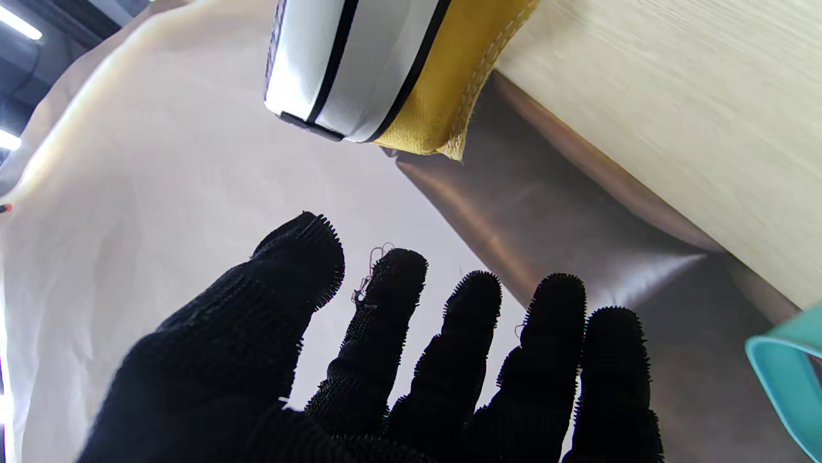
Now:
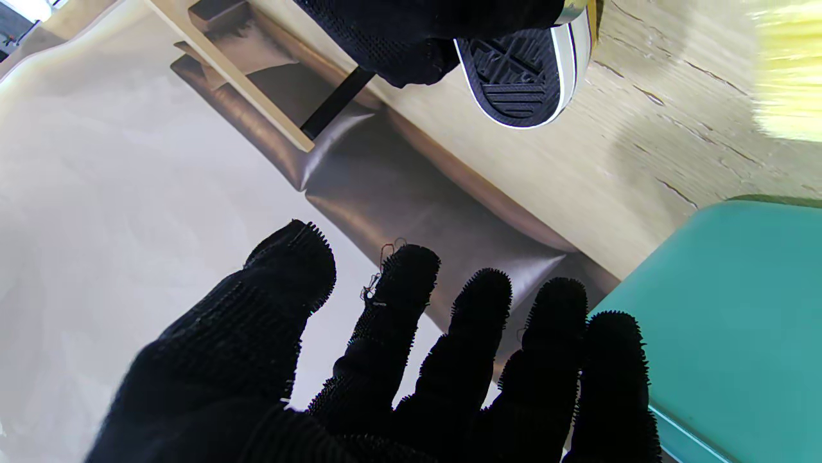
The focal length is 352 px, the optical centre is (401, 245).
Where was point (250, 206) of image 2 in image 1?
[339, 166]
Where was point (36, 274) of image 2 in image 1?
[138, 211]
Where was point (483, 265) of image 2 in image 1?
[594, 256]
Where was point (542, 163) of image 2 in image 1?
[713, 126]
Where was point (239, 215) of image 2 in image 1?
[327, 175]
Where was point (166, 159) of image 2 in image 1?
[264, 115]
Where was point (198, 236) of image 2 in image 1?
[285, 191]
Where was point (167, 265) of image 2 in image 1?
[254, 216]
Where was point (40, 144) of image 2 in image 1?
[157, 94]
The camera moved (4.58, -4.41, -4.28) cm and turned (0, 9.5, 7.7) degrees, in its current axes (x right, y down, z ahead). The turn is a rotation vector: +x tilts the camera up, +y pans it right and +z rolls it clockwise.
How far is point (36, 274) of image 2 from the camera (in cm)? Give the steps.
In image 1: (138, 211)
Lens distortion: small
Corrected for the turn = (138, 211) rotated by (0, -9.5, -7.7) degrees = (30, 251)
Parallax in y = 251 - 274 = -23 px
Pixels from centre = 251 - 245 = 6 px
Depth = (focal length * move down - pixels from centre * move ahead) / parallax = (352 * (-4.41) - 6 * (-4.28)) / (-23) = (-1552.32 - (-25.68)) / (-23) = -1526.64 / (-23) = 66.4 cm
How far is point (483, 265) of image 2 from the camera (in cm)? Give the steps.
In image 1: (594, 256)
Lens distortion: small
Corrected for the turn = (594, 256) rotated by (0, -9.5, -7.7) degrees = (524, 235)
Parallax in x = 524 - 483 = 41 px
Pixels from centre = 524 - 401 = 123 px
Depth = (focal length * move right - pixels from centre * move ahead) / parallax = (352 * 4.58 - 123 * (-4.28)) / 41 = (1612.16 - (-526.44)) / 41 = 2138.6 / 41 = 52.2 cm
